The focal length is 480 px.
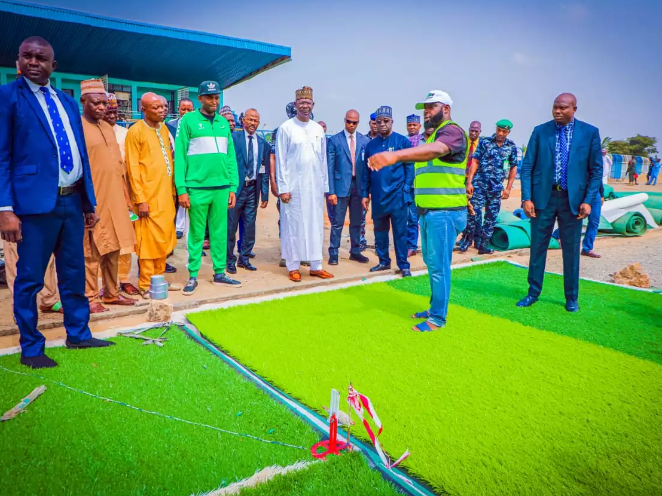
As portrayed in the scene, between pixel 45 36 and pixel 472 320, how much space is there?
77.3 feet

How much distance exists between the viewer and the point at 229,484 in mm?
2121

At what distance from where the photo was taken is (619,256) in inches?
313

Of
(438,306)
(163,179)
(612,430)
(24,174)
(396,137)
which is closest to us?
(612,430)

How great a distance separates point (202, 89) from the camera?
5.27 metres

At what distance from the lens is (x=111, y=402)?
2824mm

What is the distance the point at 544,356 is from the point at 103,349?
3.36m

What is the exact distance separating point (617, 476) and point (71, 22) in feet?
78.9

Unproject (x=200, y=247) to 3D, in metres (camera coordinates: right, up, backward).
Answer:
(-1.45, 0.00, -5.36)

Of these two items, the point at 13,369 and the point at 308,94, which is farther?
the point at 308,94

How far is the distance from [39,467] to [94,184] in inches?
114

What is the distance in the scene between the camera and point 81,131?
11.8 ft

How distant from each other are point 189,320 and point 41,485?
2303 millimetres

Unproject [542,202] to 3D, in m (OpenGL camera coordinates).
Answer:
(2.17, 0.47, -4.91)

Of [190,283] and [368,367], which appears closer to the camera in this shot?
[368,367]

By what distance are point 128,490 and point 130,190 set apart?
3549mm

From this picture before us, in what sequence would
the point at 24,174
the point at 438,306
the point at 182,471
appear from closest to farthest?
the point at 182,471
the point at 24,174
the point at 438,306

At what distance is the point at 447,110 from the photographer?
3986 millimetres

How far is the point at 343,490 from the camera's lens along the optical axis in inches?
83.1

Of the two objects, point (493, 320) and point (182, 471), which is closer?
point (182, 471)

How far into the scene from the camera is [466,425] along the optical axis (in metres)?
2.62

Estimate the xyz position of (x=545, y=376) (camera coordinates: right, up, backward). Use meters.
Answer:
(1.48, -0.89, -3.29)

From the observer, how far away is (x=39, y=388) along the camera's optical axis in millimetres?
2944
